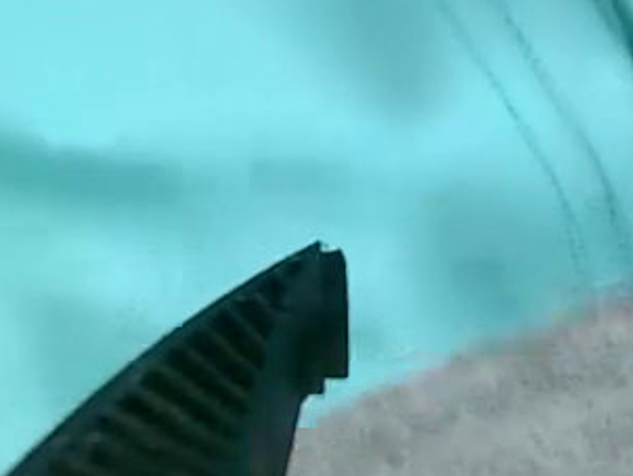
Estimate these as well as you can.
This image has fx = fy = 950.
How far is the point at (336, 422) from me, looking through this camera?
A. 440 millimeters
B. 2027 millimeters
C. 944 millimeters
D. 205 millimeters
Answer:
D
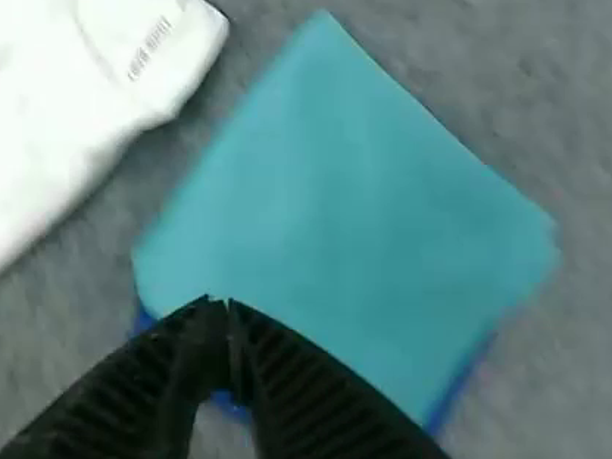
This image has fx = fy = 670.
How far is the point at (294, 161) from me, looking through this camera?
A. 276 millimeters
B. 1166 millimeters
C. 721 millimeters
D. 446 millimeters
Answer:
A
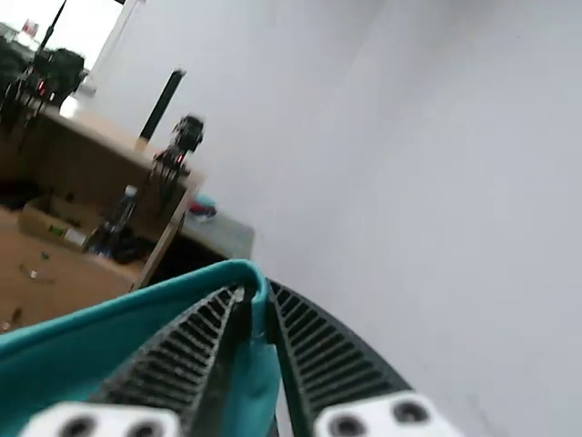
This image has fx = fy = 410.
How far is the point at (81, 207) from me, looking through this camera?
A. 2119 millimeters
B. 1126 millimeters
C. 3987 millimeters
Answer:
B
